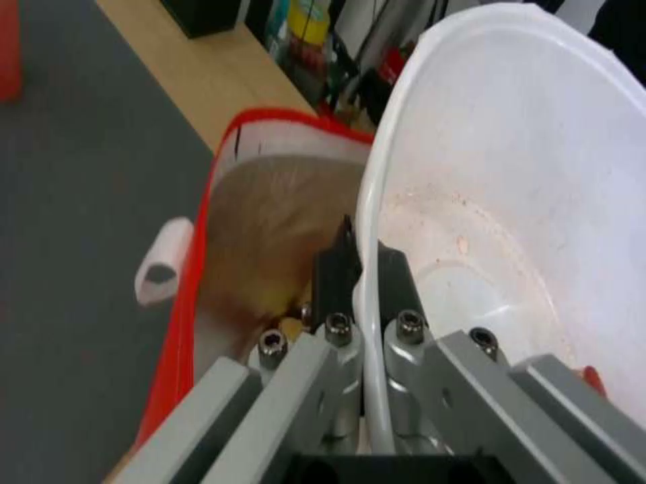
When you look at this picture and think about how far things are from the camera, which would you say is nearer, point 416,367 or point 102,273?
point 416,367
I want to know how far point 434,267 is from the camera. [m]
around 0.202 m
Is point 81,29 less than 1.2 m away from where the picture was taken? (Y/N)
Y
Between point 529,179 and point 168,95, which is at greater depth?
point 168,95
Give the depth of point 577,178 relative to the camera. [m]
around 0.190 m
